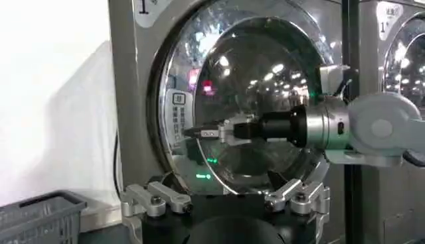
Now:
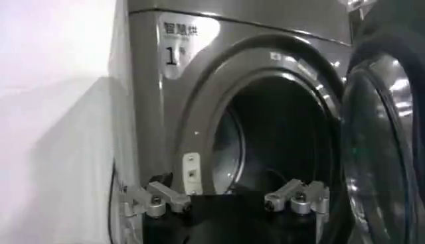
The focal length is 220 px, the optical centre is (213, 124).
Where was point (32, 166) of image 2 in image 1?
[46, 119]
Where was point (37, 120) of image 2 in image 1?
[48, 78]
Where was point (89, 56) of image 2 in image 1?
[92, 18]
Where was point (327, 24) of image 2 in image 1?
out of view
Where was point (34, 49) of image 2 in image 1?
[40, 10]
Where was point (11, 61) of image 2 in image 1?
[21, 22]
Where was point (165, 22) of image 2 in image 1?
out of view
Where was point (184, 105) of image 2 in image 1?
[156, 53]
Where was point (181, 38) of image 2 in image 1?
out of view
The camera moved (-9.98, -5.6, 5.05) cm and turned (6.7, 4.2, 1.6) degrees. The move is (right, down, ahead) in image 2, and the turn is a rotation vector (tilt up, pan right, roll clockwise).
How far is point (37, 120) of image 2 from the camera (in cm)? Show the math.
Same point in image 1: (48, 78)
Lens distortion: small
Corrected for the turn = (48, 78) rotated by (-6.7, -4.2, -1.6) degrees = (23, 107)
Parallax in x = 23 - 37 = -14 px
Pixels from centre = 23 - 213 = -190 px
Depth = (focal length * move right - pixels from centre * move ahead) / parallax = (220 * (-9.98) - (-190) * 5.05) / (-14) = (-2195.6 - (-959.5)) / (-14) = -1236.1 / (-14) = 88.3 cm
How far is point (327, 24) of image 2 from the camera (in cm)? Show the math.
Same point in image 1: out of view, so can't triangulate
Estimated depth ~ 62.5 cm
